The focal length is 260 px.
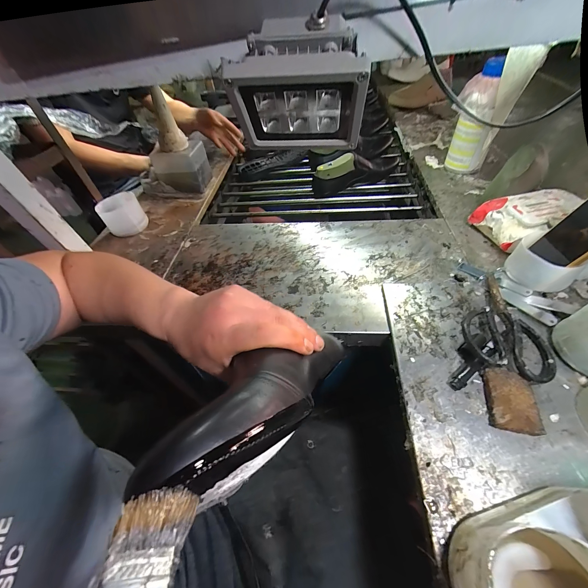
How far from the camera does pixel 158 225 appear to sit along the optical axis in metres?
0.674

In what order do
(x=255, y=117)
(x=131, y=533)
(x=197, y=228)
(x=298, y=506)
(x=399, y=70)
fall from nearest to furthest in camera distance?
(x=131, y=533), (x=255, y=117), (x=298, y=506), (x=197, y=228), (x=399, y=70)

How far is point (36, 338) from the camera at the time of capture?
0.276 m

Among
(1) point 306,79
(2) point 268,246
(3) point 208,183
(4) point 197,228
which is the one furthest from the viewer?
(3) point 208,183

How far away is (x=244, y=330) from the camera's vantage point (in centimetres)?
20.8

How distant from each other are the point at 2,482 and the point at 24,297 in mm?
167

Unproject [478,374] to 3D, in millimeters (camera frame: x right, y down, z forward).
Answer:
(240, 104, 339)

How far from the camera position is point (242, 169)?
923 mm

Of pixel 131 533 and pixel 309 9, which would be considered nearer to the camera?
pixel 131 533

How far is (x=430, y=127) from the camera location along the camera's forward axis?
0.926 metres

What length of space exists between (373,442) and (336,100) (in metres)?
0.520

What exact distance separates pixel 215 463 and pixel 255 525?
0.315 m

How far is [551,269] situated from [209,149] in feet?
3.456

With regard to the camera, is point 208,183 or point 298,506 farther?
point 208,183

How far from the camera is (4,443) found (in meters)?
0.206

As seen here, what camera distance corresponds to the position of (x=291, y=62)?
22.8 centimetres

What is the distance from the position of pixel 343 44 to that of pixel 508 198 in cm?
48.9

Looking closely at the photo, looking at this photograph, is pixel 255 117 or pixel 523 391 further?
pixel 523 391

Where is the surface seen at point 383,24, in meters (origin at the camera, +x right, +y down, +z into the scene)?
(0.084, -0.253, 0.244)

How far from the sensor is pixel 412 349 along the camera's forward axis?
0.375m

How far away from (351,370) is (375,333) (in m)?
0.142

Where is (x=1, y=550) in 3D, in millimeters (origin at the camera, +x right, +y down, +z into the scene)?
(-196, 172, 175)

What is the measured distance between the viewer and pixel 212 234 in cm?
60.2
